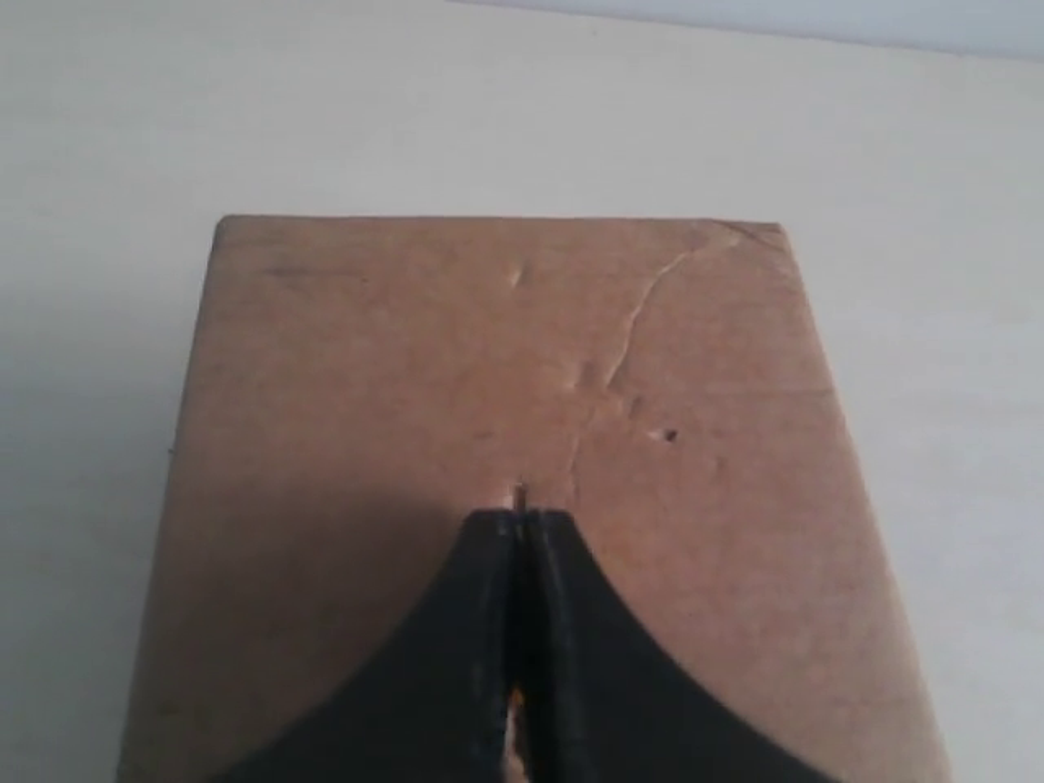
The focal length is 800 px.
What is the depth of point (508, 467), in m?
0.155
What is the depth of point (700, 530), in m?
0.151
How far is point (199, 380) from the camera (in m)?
0.158
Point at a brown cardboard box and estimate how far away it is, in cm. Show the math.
Position in the image: (389, 371)
Edge pixels: (167, 499), (865, 499)
Span in pixels = 865 - 167 = 698 px
Physical span ≈ 13.1 cm
Depth = focal length · physical span / span in pixels = 800 · 13.1 / 698 = 15.0 cm
